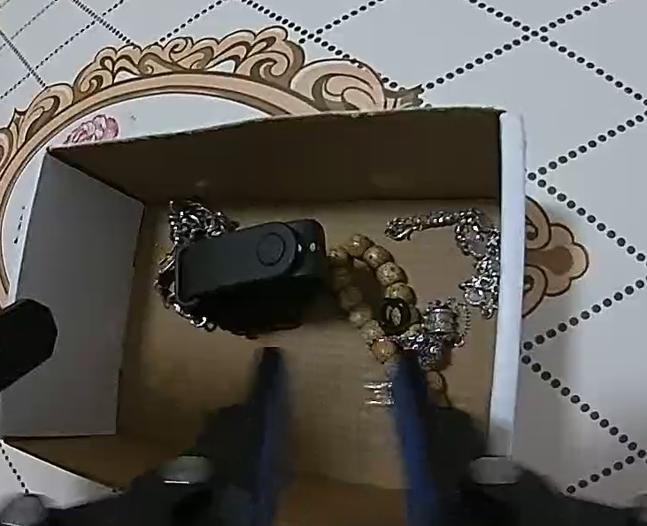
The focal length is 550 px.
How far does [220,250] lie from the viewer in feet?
0.591

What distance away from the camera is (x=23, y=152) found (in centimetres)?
31.1

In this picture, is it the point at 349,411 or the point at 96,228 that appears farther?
the point at 96,228

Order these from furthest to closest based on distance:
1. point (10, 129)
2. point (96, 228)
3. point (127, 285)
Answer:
1. point (10, 129)
2. point (127, 285)
3. point (96, 228)

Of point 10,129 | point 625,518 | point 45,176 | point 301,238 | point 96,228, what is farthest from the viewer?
point 10,129

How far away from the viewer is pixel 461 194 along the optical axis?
0.655 ft

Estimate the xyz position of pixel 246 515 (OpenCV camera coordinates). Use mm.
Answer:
(-12, 40, 79)

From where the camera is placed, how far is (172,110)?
27.1 centimetres

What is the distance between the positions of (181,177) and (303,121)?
7.6 cm

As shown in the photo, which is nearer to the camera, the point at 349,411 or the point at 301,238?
the point at 301,238

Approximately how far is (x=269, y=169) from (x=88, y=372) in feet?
0.400

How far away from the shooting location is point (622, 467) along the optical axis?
168 millimetres

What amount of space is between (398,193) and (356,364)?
0.223ft

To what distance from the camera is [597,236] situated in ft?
0.619

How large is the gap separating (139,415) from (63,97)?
20.4 cm

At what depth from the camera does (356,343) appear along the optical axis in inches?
8.32

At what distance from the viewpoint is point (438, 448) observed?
3.62 inches

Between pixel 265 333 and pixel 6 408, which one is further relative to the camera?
pixel 265 333

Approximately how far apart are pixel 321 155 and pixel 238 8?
0.143 meters

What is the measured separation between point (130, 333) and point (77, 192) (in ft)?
0.237

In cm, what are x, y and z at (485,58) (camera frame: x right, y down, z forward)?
(7.0, -8.8, 21.8)

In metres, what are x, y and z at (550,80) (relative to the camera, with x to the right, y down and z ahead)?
(0.096, -0.076, 0.206)

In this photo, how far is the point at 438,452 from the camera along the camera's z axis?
9.1 cm
